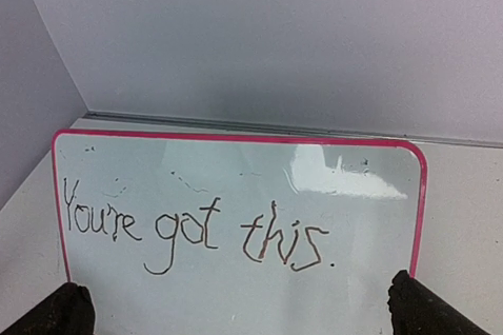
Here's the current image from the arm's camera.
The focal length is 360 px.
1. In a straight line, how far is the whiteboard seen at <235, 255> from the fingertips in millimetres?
Around 259 mm to the whiteboard seen at <235, 255>.
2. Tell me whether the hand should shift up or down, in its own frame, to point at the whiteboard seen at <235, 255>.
Go down.
